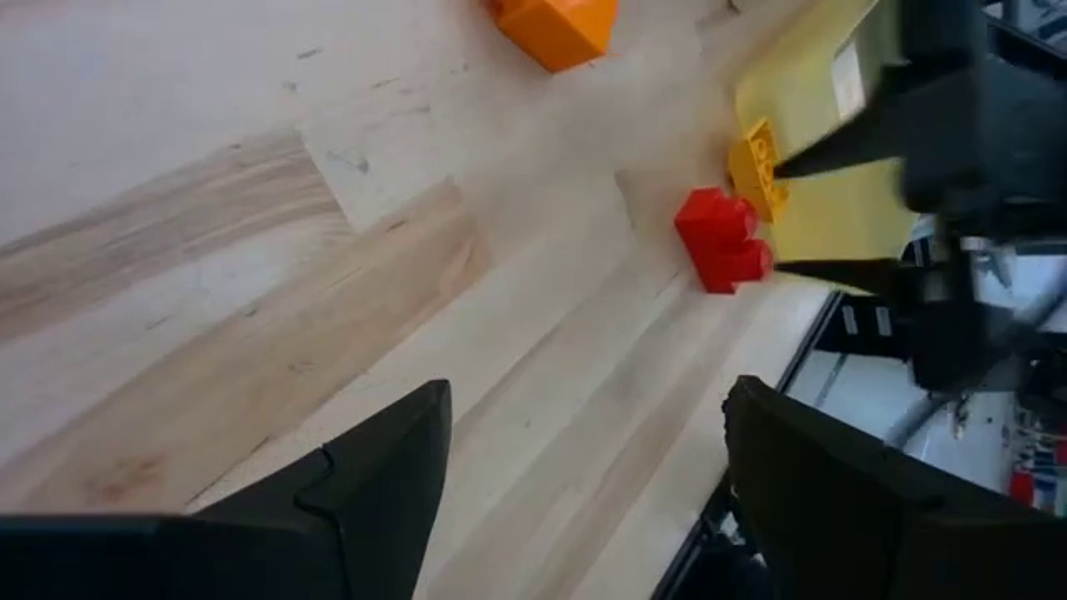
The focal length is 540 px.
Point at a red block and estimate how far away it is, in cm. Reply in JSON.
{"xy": [717, 222], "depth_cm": 31.5}
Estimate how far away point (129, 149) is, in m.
0.150
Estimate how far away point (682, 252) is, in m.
0.337
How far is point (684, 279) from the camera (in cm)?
33.9
